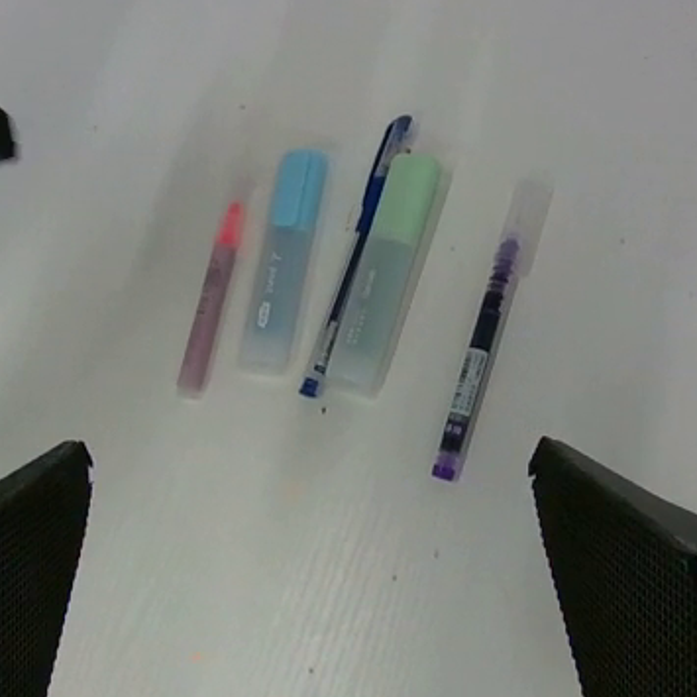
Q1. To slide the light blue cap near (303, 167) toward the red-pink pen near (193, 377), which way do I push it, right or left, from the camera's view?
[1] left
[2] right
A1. 1

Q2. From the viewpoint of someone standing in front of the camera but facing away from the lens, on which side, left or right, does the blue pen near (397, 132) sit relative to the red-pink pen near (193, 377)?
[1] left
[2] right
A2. 2

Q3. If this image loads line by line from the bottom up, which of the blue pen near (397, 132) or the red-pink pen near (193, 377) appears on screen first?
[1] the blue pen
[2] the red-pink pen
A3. 2

